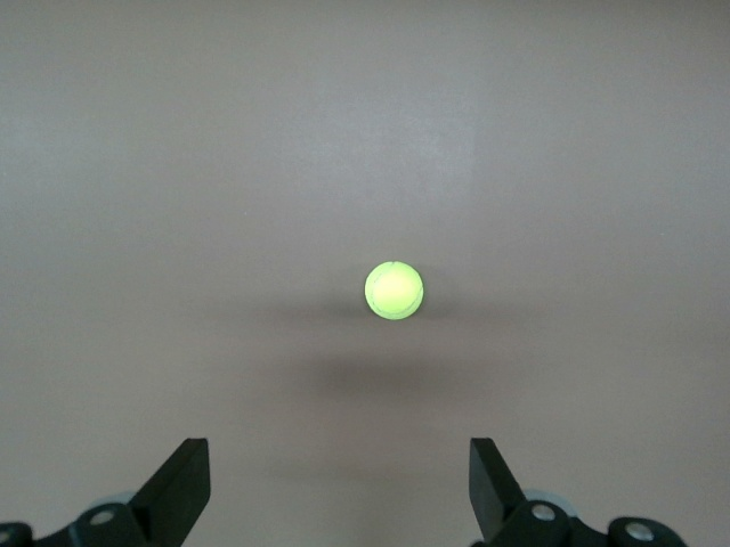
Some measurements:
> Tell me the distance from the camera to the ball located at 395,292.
I'd estimate 483 millimetres.
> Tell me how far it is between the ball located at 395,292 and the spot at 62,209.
Looks like 422 millimetres.
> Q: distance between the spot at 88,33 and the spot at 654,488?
Best guess: 871 millimetres.
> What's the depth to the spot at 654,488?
I'd say 543 millimetres.
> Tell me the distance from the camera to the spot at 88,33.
Looks like 509 millimetres.
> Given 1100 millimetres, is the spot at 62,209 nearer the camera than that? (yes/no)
Yes
